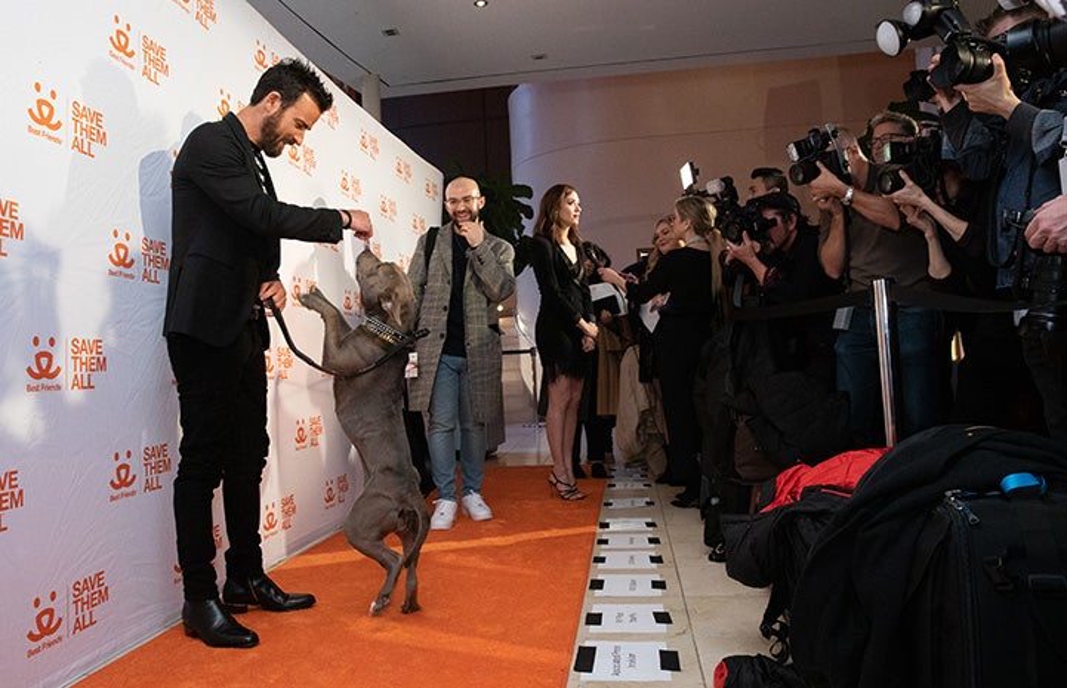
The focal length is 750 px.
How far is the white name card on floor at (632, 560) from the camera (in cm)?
307.6
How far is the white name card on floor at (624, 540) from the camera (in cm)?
337.4
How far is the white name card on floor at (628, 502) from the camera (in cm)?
421.9
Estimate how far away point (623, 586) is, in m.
2.732
